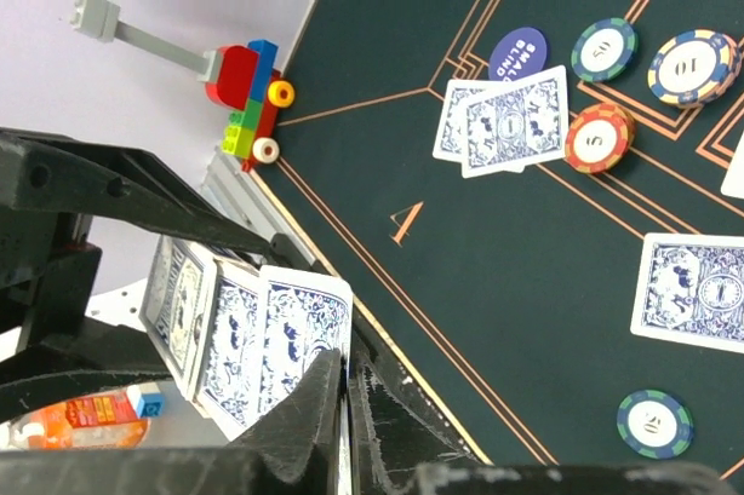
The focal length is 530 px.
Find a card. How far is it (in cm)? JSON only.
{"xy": [730, 289], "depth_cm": 29.2}
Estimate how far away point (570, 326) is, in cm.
35.6
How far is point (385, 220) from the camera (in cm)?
48.3
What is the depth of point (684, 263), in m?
0.309
